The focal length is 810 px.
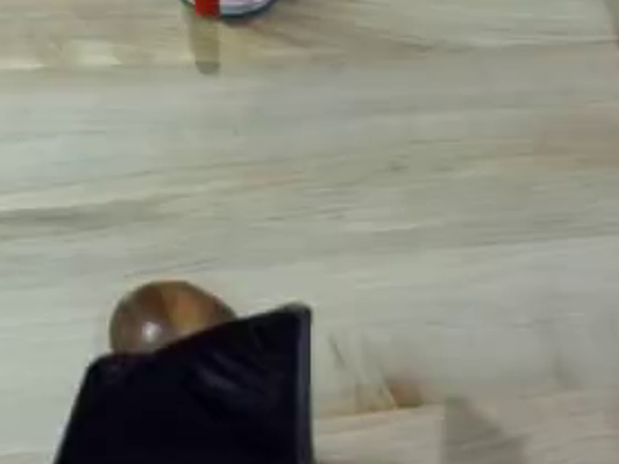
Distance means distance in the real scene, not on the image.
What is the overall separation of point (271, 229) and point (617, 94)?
0.822ft

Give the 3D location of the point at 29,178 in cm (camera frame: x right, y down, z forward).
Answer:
(-16.4, -3.1, 47.7)

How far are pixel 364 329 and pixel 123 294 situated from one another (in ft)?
0.459

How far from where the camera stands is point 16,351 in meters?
0.442

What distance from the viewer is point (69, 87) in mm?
499

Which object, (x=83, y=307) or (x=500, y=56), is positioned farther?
(x=500, y=56)

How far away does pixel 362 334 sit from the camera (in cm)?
46.5

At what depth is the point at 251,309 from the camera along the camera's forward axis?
1.515 ft

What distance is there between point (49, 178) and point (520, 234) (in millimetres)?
285

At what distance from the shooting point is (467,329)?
1.551ft

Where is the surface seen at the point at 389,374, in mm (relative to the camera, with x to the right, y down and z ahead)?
(46, 81, 459)

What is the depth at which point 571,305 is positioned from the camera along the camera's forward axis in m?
0.484

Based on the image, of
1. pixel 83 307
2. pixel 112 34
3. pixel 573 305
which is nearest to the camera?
pixel 83 307

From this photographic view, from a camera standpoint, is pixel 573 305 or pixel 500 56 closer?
pixel 573 305

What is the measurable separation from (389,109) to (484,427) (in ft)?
0.670

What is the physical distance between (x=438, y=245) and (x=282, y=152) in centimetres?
11.1

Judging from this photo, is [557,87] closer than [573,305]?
No

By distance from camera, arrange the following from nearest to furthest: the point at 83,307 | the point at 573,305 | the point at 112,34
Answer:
the point at 83,307
the point at 573,305
the point at 112,34

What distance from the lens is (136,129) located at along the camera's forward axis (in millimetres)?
495

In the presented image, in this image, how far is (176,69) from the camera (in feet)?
1.677

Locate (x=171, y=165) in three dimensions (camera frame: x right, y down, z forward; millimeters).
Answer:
(-83, -40, 489)

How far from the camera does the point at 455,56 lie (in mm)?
536

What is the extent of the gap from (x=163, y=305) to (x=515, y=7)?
316mm
